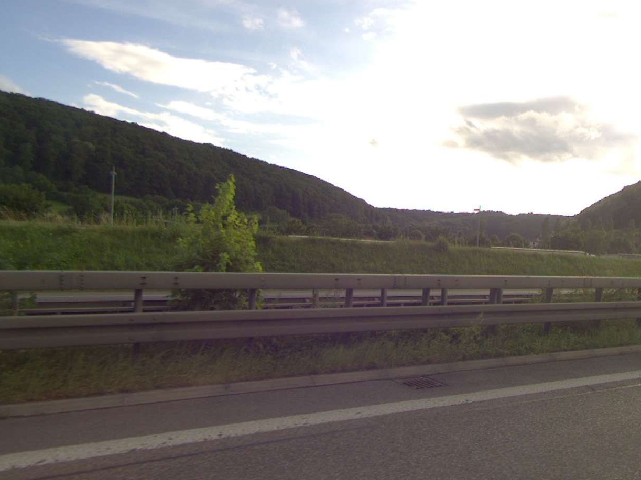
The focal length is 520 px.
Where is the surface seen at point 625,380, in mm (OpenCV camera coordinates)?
(3915, 1741, 6169)

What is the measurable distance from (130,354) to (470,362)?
4338 mm

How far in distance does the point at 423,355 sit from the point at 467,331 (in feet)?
4.22

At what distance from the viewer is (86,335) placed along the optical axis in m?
5.47

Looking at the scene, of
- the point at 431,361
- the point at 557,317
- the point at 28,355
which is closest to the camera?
the point at 28,355

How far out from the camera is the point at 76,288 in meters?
5.60

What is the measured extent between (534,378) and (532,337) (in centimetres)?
169

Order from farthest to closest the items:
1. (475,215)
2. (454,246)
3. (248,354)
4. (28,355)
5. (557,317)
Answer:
(475,215)
(454,246)
(557,317)
(248,354)
(28,355)

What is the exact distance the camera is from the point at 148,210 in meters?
28.1

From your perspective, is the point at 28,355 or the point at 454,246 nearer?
the point at 28,355

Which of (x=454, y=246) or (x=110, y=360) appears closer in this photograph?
(x=110, y=360)

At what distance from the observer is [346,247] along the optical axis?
31.6 m

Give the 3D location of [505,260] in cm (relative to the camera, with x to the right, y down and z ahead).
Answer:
(1346, 140, 3615)

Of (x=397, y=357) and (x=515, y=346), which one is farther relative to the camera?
(x=515, y=346)

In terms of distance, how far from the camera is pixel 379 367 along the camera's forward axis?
6.47 m

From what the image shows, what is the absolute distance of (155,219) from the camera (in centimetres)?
2792

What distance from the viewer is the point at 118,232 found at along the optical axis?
89.1ft

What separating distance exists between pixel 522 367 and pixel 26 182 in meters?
72.1

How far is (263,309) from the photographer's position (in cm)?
622

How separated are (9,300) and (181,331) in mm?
2398

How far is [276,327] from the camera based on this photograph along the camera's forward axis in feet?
20.5

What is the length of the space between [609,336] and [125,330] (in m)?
7.82

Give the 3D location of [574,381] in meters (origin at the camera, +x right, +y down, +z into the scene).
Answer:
(3.24, 1.73, 6.19)
